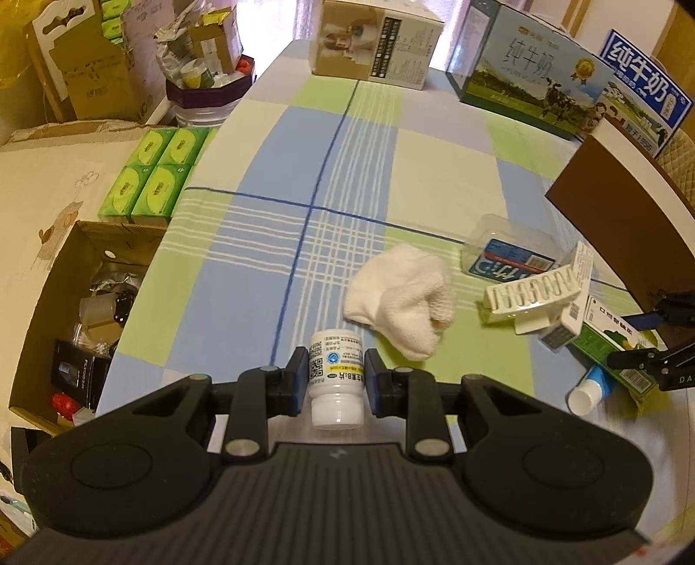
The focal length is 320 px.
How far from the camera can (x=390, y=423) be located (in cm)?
20.9

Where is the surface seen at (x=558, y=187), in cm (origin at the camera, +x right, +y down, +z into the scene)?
(29.7, -12.0, 35.2)

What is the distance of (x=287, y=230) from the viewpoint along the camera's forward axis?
28.2 cm

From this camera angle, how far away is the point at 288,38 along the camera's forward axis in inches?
45.80

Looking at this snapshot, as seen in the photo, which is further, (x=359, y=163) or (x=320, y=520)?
(x=359, y=163)

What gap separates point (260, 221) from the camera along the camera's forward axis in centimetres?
28.3

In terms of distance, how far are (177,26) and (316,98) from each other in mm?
714

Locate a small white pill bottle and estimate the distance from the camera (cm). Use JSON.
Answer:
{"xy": [335, 378], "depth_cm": 13.5}

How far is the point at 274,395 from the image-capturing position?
3.91 inches

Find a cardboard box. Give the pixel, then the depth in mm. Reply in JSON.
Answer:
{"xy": [378, 44], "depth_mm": 391}

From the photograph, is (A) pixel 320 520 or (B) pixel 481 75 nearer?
(A) pixel 320 520

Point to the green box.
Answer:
(617, 347)

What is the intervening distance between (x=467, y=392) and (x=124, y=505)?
0.092 m

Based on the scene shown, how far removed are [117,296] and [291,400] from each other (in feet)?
1.710

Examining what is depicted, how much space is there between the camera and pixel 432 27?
0.361 meters

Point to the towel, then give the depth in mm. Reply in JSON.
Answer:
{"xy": [403, 300], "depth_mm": 200}

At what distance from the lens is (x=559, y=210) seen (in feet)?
1.209

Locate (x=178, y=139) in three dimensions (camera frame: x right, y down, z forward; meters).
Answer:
(-0.342, -0.294, 0.588)

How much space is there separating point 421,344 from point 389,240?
0.401 feet

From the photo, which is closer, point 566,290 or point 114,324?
point 566,290

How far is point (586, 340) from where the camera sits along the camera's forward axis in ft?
0.765
